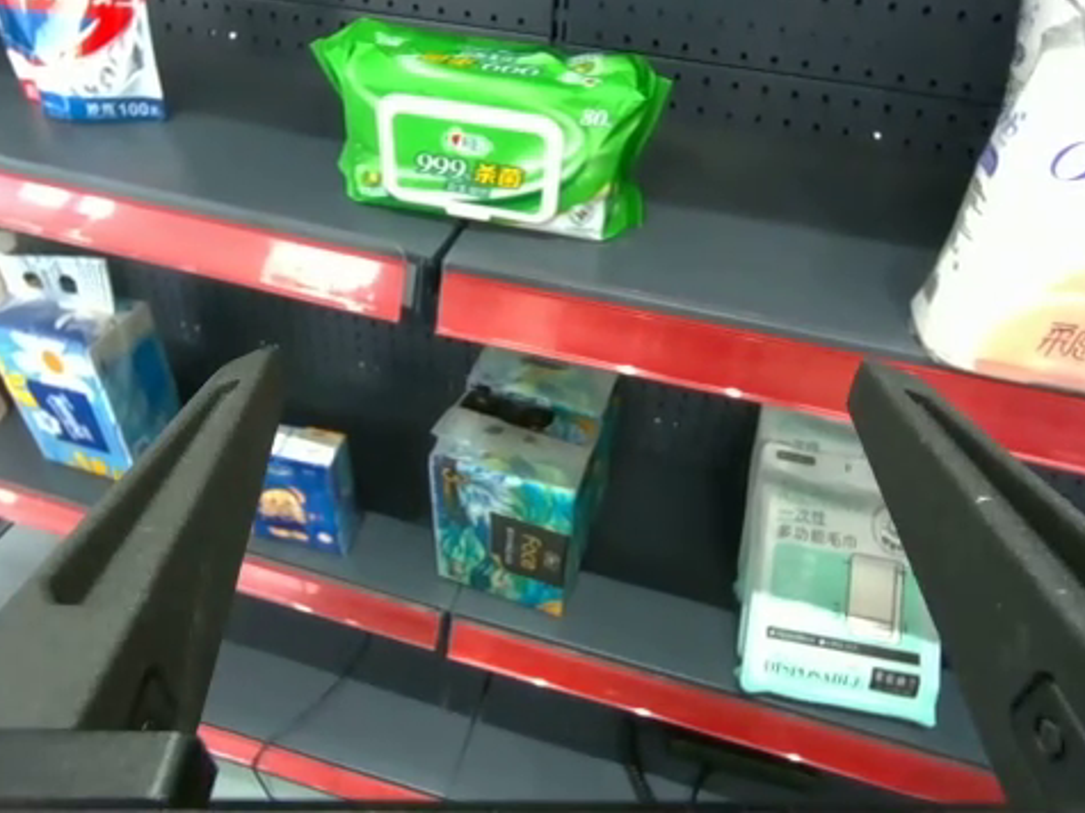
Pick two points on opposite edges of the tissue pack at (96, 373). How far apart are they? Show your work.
Real size ≈ 15.1 cm
Opposite edges: (21, 411), (158, 343)
Apparent size = √((158 − 21)² + (411 − 343)²) = 153 px
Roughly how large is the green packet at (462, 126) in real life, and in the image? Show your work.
Real size ≈ 17.9 cm
Opposite edges: (346, 110), (638, 151)
Apparent size = √((638 − 346)² + (151 − 110)²) = 295 px
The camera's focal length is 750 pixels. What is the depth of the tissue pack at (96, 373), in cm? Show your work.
Depth = focal length × real size ÷ apparent size = 750 × 15.1 ÷ 153 = 74.0 cm
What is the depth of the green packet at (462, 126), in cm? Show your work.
Depth = focal length × real size ÷ apparent size = 750 × 17.9 ÷ 295 = 45.5 cm
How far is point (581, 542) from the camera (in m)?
0.70
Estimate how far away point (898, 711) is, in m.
0.65
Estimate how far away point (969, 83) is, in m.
0.56
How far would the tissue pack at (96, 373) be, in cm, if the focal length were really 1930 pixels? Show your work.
Depth = focal length × real size ÷ apparent size = 1930 × 15.1 ÷ 153 = 190.5 cm
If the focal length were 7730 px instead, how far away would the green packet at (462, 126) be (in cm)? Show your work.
Depth = focal length × real size ÷ apparent size = 7730 × 17.9 ÷ 295 = 469.0 cm
